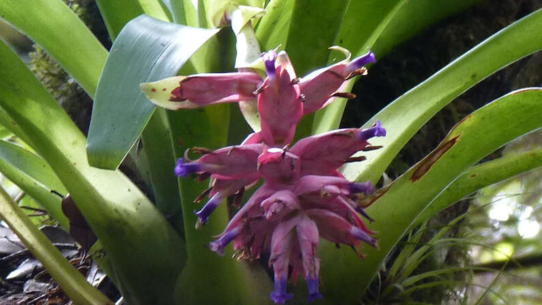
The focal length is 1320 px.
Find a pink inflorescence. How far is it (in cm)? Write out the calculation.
Position in the image: (284, 169)
Endpoints: (265, 55), (309, 299)
Size in pixels = sqrt((309 - 265)**2 + (299 - 55)**2) = 248 px
Real size ~ 13.0 cm
Distance from the camera = focal length * real size / size in pixels = 1320 * 13.0 / 248 = 69.2 cm
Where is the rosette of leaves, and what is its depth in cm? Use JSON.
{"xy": [223, 34], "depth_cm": 78.0}
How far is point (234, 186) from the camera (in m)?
0.703
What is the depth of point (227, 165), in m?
0.688
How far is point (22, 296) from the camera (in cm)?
89.3
